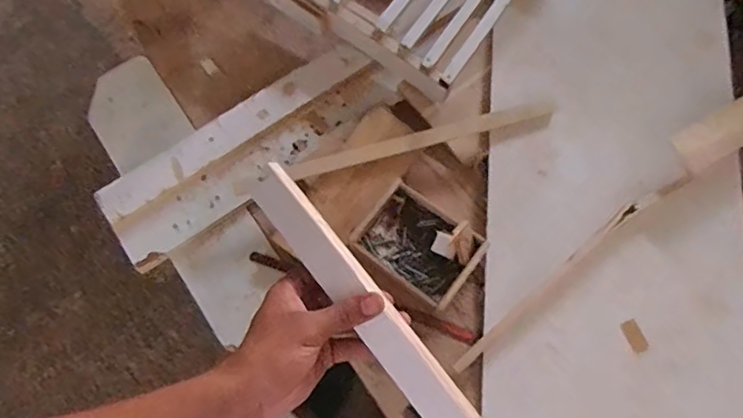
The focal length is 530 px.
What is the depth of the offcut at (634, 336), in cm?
64.2
